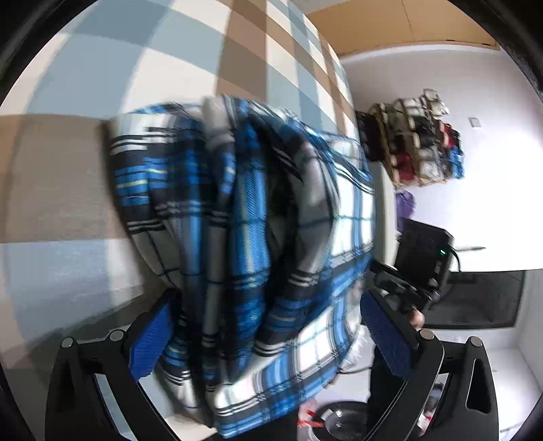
the spot at [406, 120] distance from viewpoint: 1.08 meters.
closer to camera (the spot at [365, 87] vs the spot at [407, 99]): The spot at [407, 99].
camera range to the spot at [385, 197]: 0.47 meters.
the spot at [205, 212] camera depth: 0.09 meters.
